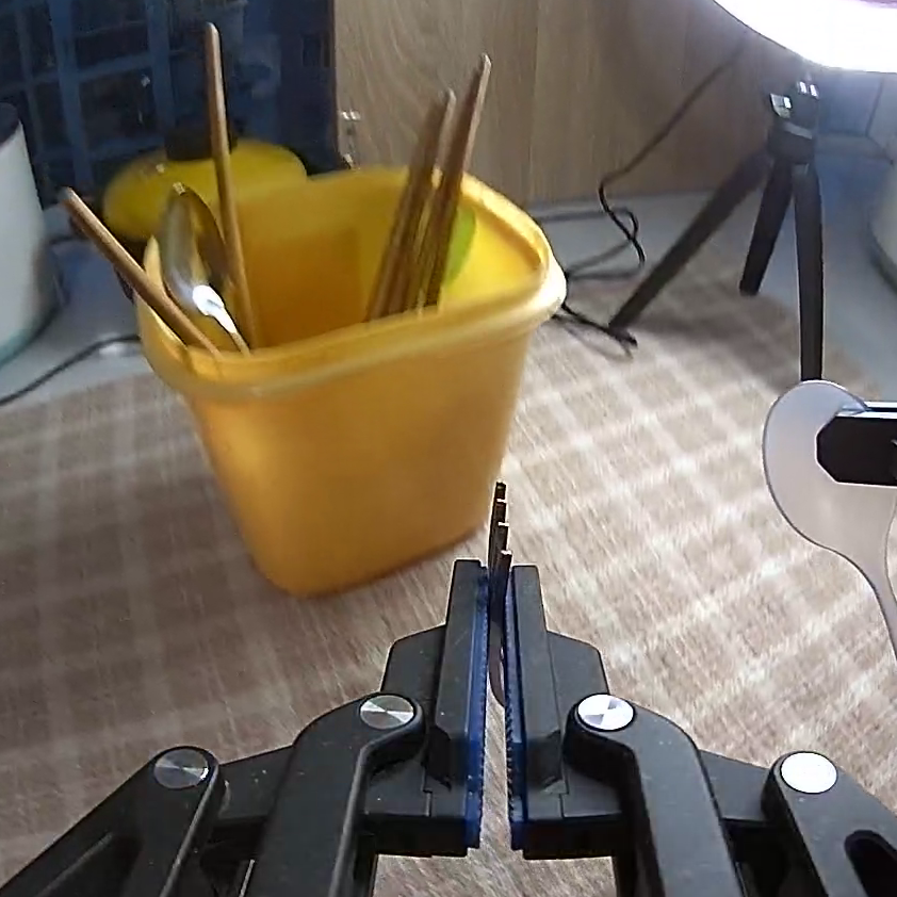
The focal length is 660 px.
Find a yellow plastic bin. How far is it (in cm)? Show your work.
Pixel: (355, 442)
Endpoints: (206, 449), (557, 265)
Size in the image = √((557 − 206)² + (449 − 265)²) = 396 px
True size ≈ 13.4 cm
Depth = focal length × true size ÷ size in the image = 660 × 13.4 ÷ 396 = 22.3 cm
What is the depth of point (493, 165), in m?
0.542
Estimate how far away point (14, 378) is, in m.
0.353
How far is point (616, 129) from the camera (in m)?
0.573
